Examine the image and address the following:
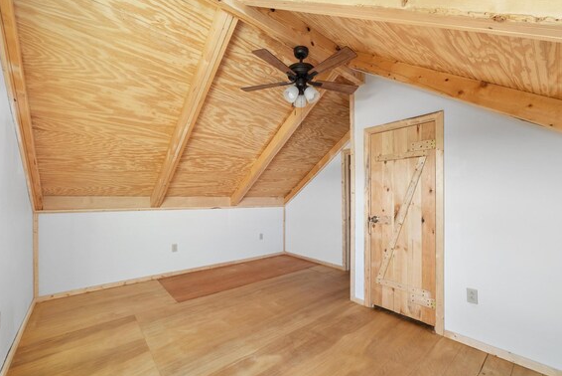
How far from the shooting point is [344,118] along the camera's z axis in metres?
3.69

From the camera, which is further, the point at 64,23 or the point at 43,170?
the point at 43,170

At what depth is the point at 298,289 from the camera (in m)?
3.25

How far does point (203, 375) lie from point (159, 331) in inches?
32.0

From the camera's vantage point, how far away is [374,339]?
2.10 meters

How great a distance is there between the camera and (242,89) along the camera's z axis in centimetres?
214

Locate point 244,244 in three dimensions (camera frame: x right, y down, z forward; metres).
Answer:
(-0.65, 1.04, 4.74)

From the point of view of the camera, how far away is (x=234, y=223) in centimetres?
465

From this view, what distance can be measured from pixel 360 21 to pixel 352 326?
2505 mm

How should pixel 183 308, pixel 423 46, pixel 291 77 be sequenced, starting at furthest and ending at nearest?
pixel 183 308, pixel 291 77, pixel 423 46

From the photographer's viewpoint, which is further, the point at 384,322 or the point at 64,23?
the point at 384,322

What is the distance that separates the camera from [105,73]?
2092 millimetres

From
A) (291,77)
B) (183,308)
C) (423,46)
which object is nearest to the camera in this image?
(423,46)

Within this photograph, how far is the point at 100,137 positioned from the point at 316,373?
9.22 ft

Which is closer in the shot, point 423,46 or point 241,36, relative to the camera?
point 423,46

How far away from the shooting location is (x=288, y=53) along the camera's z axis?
2411mm

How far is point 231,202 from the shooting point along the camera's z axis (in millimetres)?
4619

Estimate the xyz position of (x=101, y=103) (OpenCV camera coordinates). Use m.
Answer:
(-1.53, -0.72, 2.29)

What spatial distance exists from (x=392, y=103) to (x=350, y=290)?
2.24 metres

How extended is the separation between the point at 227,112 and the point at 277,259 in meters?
3.00

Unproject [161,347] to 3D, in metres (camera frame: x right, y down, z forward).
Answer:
(-0.95, 1.28, 2.08)

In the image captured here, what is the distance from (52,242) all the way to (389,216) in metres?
3.85

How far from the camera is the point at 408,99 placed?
8.10ft
